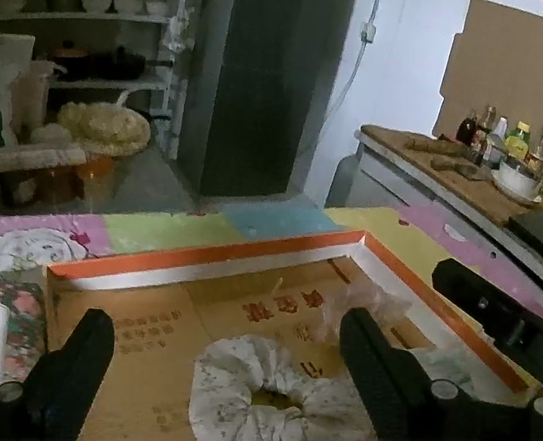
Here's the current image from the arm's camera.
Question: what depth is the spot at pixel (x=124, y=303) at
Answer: Its depth is about 0.25m.

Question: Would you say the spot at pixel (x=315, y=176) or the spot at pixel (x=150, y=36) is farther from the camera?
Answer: The spot at pixel (x=315, y=176) sits farther back.

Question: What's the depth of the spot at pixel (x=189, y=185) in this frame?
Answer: 2.09m or so.

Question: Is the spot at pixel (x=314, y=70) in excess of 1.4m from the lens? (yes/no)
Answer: yes

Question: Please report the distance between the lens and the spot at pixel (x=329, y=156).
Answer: Close to 2.20m.

